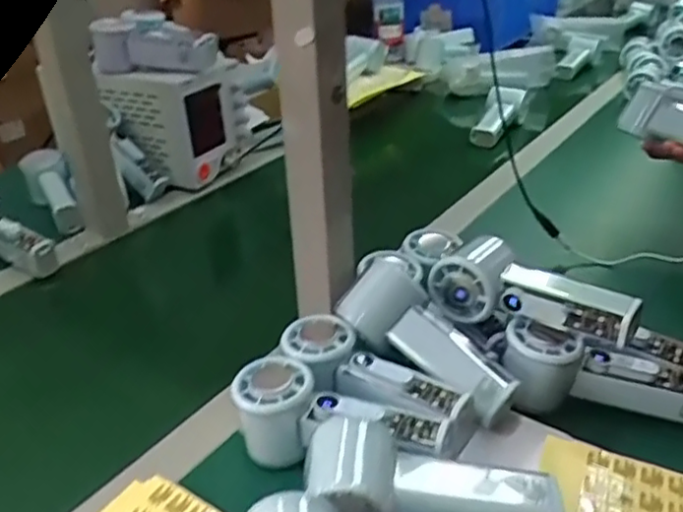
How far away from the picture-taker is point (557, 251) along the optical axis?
0.697 m

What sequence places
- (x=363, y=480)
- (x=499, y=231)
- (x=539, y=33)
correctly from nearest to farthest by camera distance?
(x=363, y=480), (x=499, y=231), (x=539, y=33)

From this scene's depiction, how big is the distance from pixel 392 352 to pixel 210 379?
1.586ft

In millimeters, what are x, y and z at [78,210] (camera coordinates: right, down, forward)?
(-312, -54, 767)

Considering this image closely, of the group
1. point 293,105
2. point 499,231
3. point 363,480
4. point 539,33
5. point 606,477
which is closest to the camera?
point 363,480

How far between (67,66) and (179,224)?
0.272 m

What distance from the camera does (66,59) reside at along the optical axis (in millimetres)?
671

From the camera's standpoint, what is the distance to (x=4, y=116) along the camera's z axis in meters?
2.173

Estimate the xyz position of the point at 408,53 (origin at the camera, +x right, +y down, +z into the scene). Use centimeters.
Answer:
(14.0, -42.0, 134.2)

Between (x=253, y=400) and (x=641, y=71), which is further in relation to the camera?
(x=641, y=71)

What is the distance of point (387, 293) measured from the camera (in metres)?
0.501

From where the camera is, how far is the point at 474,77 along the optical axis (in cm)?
114.7

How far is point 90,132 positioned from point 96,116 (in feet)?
0.070

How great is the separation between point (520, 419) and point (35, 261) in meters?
0.513

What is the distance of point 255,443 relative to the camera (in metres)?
0.460

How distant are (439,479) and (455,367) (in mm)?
99

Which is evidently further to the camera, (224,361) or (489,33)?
(489,33)

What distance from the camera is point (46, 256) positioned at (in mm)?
697

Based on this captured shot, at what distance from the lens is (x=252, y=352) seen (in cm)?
95.1

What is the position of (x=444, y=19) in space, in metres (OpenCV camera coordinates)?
(0.236, -0.544, 1.487)

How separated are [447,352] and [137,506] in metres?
0.239

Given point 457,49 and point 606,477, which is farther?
point 457,49

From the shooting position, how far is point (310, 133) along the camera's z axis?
49.4 centimetres
